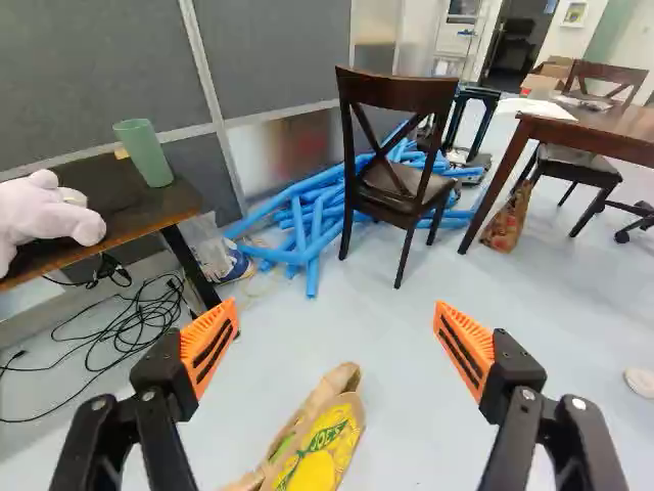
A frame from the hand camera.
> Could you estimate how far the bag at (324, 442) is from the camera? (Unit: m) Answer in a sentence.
Relative to the camera, the bag at (324, 442) sits at a depth of 0.67 m.
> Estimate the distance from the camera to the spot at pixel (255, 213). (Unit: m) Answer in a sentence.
In this image, the depth of the spot at pixel (255, 213) is roughly 1.48 m.
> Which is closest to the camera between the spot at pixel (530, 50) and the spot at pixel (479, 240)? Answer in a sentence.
Of the two, the spot at pixel (530, 50) and the spot at pixel (479, 240), the one nearest the camera is the spot at pixel (479, 240).
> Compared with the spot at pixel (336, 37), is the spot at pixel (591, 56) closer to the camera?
No
